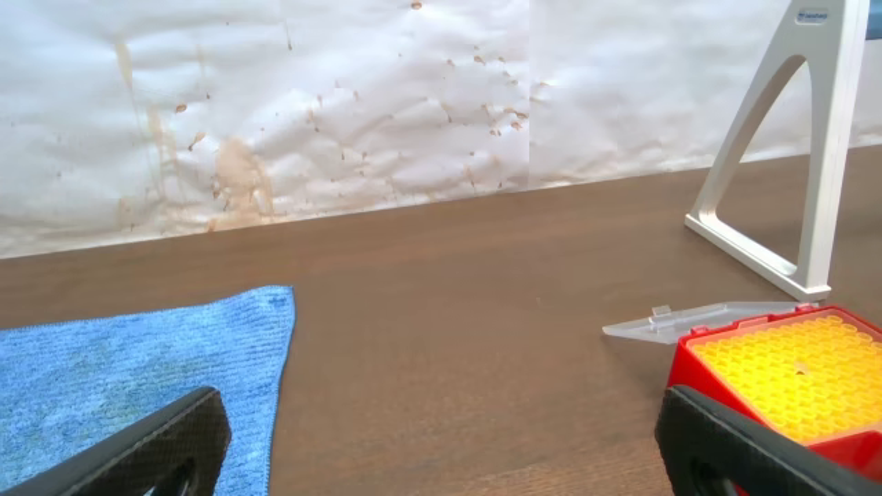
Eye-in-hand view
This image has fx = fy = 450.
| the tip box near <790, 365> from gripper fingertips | 266 mm |
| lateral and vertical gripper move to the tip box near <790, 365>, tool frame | right 200 mm, then down 101 mm |
